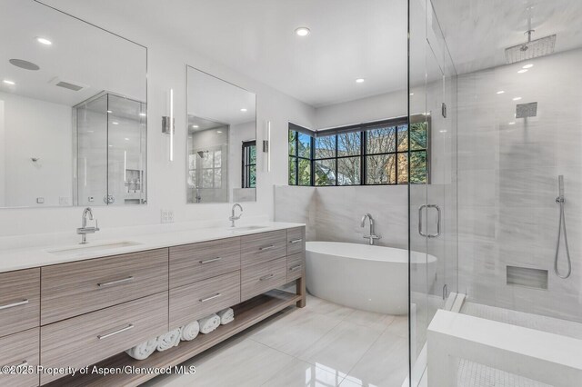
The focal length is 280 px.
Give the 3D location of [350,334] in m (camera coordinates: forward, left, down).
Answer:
(2.33, -0.50, 1.18)

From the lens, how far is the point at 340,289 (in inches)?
116

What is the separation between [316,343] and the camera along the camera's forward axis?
2.20 metres

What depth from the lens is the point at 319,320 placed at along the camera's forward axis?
261 cm

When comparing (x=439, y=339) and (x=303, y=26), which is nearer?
(x=439, y=339)

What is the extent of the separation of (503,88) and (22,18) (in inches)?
140

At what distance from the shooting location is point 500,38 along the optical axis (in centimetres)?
228

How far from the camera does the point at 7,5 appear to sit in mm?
1619

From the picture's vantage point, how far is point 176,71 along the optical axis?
8.19ft

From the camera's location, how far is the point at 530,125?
236cm

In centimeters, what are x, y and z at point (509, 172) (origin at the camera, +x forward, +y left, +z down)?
(246, -192, -19)

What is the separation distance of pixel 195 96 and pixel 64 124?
43.5 inches

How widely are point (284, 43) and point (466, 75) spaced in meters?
1.70

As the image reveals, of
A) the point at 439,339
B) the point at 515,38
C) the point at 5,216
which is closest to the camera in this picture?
the point at 439,339

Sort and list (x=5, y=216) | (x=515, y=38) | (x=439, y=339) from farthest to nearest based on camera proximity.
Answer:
(x=515, y=38) > (x=5, y=216) > (x=439, y=339)

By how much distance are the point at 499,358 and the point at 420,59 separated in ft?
5.18

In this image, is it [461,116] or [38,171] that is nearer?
[38,171]

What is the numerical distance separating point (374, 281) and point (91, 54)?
298 centimetres

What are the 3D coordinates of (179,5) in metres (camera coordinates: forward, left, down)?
(2.02, 0.80, -1.35)

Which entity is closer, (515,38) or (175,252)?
(175,252)

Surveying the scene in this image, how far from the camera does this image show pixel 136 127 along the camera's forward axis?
2205mm

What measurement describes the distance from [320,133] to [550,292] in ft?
10.6

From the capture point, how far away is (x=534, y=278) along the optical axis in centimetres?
235
